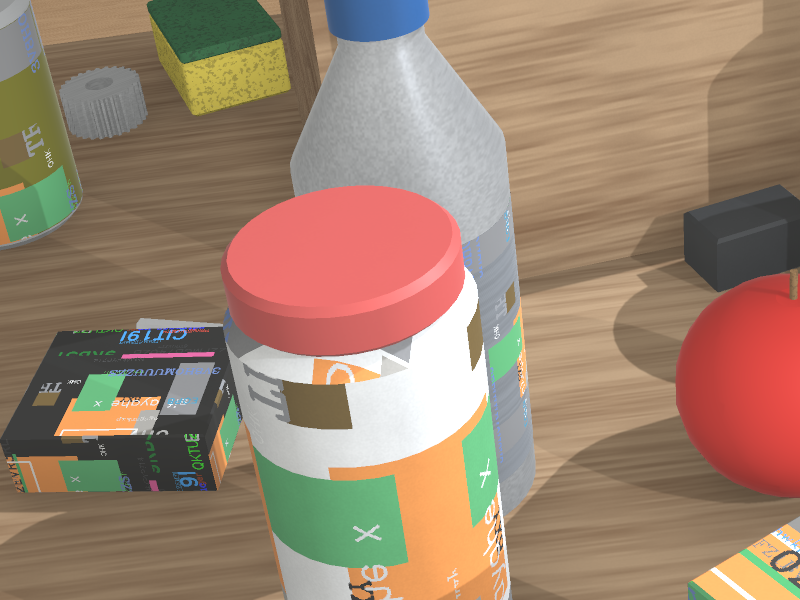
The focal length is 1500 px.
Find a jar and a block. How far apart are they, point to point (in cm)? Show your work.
Jar: pixel (366, 398), depth ≈ 37.3 cm
Block: pixel (744, 237), depth ≈ 59.6 cm
Offset across the image ≈ 15.3 cm
Depth offset = 59.6 - 37.3 = 22.3 cm
Straight-line distance = √(offset across the image² + depth offset²) = √(15.3² + 22.3²) = 27.0 cm
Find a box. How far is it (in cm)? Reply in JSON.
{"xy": [126, 413], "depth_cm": 54.4}
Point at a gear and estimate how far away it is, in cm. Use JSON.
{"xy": [103, 102], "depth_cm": 78.4}
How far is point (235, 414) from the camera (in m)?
0.566
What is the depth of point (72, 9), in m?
3.536
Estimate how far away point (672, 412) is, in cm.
54.8
